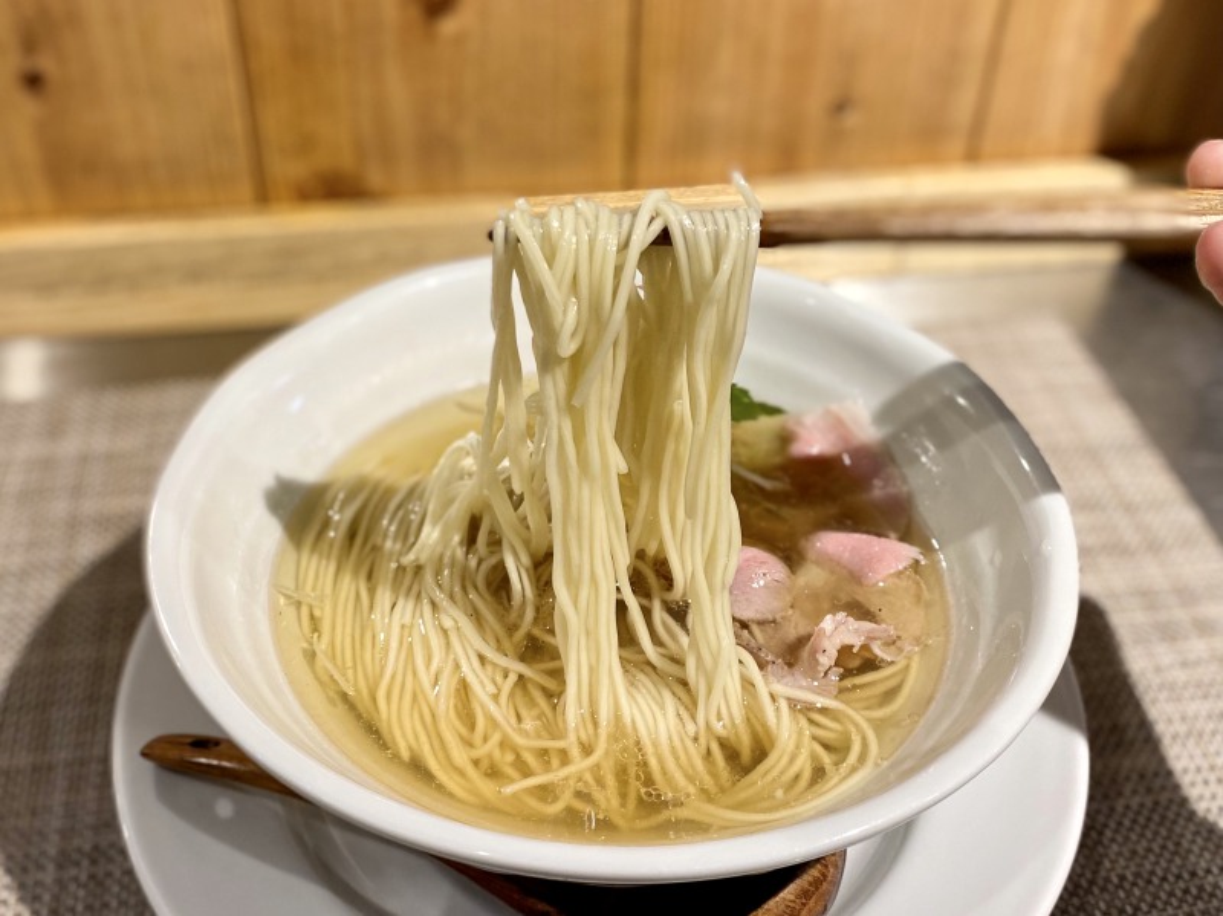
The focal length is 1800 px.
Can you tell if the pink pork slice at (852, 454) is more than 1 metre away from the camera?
no
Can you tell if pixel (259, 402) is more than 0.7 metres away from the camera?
no
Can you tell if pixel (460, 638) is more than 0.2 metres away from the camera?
yes
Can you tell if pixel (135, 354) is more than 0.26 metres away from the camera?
yes
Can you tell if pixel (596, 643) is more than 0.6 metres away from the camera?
no
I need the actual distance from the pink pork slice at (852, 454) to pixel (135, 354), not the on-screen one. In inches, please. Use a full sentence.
The Euclidean distance from the pink pork slice at (852, 454) to pixel (135, 354) measures 10.5 inches.
